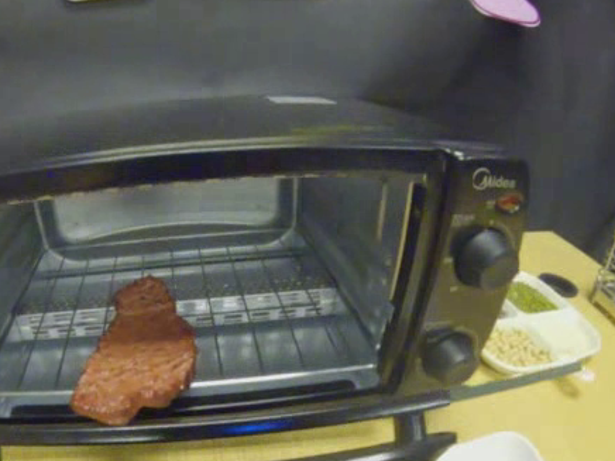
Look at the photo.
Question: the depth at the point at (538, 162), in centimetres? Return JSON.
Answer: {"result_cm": 75.1}

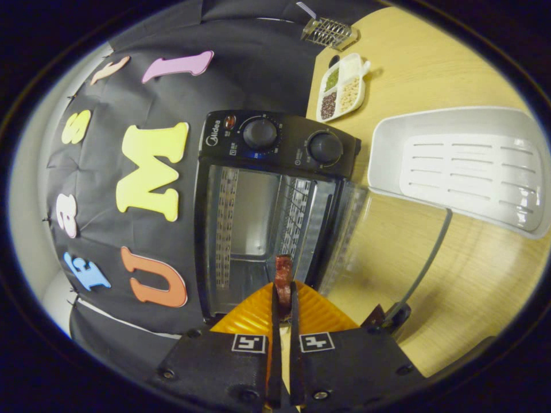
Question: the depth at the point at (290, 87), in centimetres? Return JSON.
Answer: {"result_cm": 52.9}

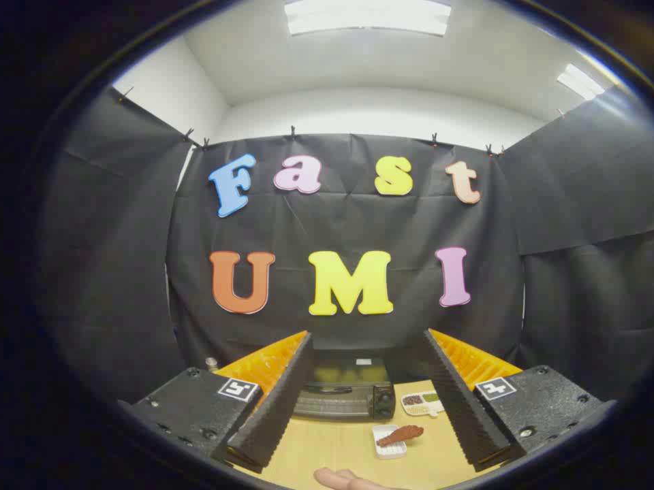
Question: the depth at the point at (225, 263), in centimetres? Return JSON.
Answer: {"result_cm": 94.9}

